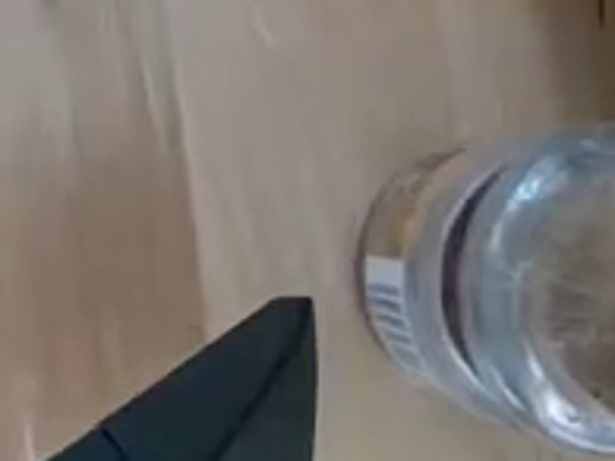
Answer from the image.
Given 300 millimetres, is the spot at (20, 29) nearer the camera than that? Return a boolean.
=> True
Determine whether the spot at (11, 168) or the spot at (272, 453) is closer to the camera.
=> The spot at (272, 453)
Please give distance of the spot at (86, 326) from the spot at (272, 453). Give it in mm.
=> 74 millimetres
Has the spot at (603, 83) got more than 380 millimetres of space between it and the camera? Return a boolean.
=> False
Work out how far the spot at (455, 329) is from the camera's viewpoint. Give it in mm.
=> 125 millimetres
Distance from the spot at (11, 168) to the spot at (455, 329)? Give it in mm.
=> 69 millimetres
Please tell me whether the spot at (600, 153) or the spot at (86, 326) is farther from the camera.
=> The spot at (86, 326)
